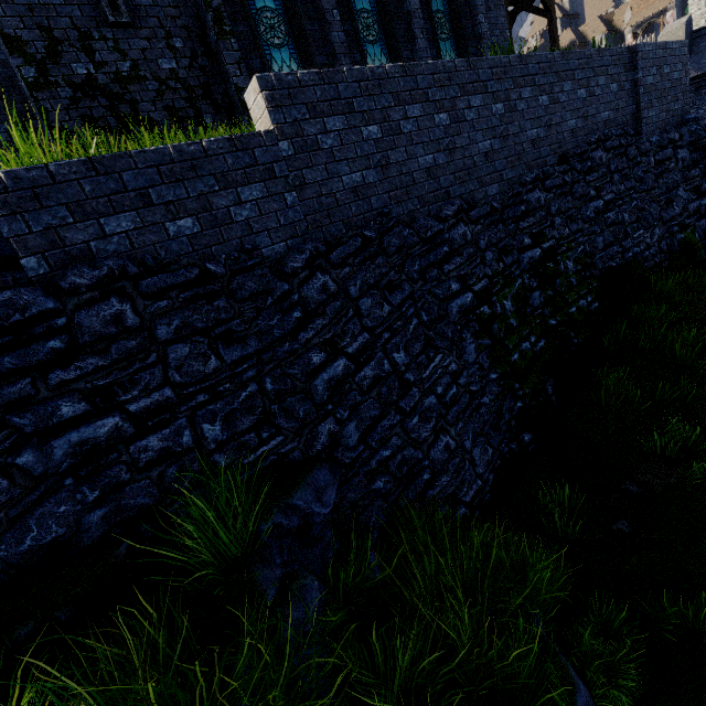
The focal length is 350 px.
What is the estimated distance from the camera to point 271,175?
14.7 feet

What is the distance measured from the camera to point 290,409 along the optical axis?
4.51 metres

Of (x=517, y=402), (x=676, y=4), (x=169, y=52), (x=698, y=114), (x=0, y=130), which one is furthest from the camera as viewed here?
(x=676, y=4)

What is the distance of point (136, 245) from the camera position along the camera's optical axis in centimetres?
380

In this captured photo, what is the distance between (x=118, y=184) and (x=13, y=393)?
7.42ft

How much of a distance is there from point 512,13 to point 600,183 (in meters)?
17.1

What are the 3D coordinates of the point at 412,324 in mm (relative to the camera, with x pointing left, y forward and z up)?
(-917, 5484, 437)

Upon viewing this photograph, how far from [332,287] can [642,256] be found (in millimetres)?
8503

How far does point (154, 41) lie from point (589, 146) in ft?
32.2

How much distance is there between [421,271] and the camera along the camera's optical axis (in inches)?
224

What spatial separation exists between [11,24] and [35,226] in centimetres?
635

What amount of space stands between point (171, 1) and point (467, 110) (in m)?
6.87

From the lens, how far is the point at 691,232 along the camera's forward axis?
995 cm

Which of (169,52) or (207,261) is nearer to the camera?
(207,261)

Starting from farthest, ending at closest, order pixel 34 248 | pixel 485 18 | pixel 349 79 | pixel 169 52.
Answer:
pixel 485 18 → pixel 169 52 → pixel 349 79 → pixel 34 248

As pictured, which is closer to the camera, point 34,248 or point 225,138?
point 34,248

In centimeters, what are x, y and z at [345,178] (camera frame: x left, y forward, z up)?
(10, 501, 248)

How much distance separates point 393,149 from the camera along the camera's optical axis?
5379 millimetres

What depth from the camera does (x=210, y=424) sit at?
13.1 ft

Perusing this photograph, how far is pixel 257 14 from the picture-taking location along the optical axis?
8461 mm

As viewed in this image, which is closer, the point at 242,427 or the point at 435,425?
the point at 242,427

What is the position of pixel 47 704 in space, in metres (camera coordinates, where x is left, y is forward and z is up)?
(1.97, 2.28, -2.27)

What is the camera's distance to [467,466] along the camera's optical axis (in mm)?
5652
